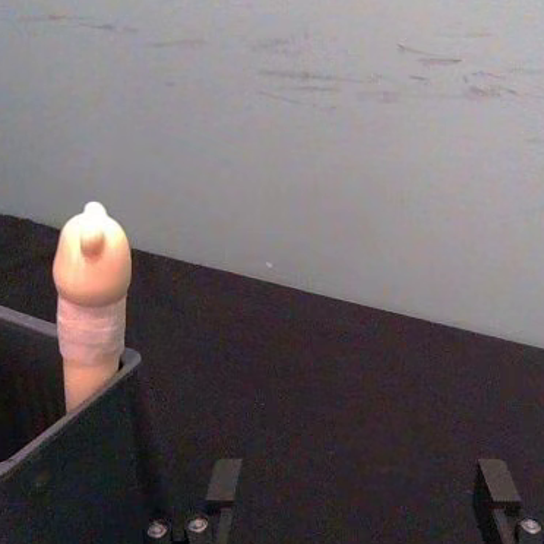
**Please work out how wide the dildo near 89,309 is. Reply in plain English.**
The true width of the dildo near 89,309 is 0.6 in.

